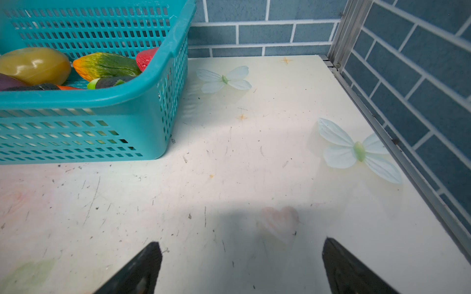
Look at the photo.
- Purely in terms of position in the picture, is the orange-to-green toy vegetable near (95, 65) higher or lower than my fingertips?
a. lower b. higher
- b
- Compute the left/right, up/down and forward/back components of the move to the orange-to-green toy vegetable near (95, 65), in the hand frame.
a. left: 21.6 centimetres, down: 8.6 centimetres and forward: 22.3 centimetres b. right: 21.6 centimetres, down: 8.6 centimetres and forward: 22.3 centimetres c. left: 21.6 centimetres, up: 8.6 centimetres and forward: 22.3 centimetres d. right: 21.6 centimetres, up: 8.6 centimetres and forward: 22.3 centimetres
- c
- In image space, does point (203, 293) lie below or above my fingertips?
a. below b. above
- a
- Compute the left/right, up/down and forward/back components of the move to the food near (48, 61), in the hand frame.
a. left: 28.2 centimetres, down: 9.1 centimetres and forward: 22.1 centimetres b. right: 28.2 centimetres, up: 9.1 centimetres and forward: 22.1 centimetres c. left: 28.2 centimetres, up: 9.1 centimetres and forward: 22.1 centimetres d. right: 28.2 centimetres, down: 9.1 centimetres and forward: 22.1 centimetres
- c
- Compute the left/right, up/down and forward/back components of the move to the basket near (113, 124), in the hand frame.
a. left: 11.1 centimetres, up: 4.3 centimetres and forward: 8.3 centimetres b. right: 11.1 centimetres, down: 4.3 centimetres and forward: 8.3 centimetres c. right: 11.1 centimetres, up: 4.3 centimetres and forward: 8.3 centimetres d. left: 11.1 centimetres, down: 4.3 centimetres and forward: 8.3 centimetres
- a
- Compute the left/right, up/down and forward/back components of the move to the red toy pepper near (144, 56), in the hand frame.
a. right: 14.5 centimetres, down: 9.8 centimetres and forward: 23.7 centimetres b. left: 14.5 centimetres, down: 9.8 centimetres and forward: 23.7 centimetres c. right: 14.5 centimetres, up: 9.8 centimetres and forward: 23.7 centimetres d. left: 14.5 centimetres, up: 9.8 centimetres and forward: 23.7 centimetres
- d
